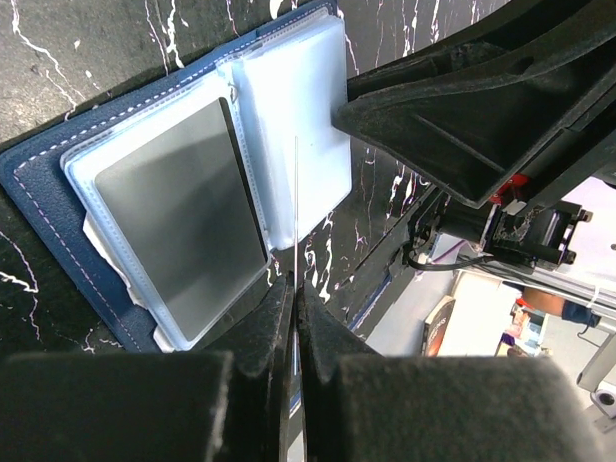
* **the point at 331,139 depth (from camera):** 192 millimetres
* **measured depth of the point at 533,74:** 136 millimetres
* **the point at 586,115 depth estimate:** 141 millimetres
